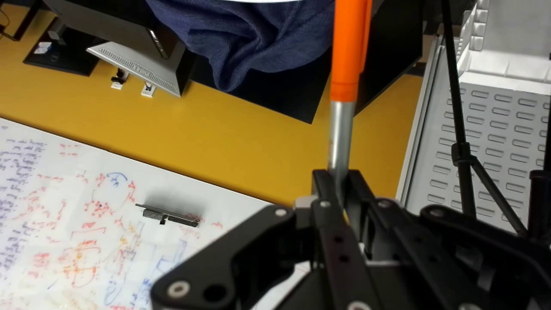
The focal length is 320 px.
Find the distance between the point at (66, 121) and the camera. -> 191.3cm.
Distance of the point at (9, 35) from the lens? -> 209.3cm.
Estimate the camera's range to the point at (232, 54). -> 63.4cm.
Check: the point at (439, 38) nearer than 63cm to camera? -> No.
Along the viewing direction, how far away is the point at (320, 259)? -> 9.5cm.
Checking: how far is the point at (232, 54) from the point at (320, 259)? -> 59.7cm.
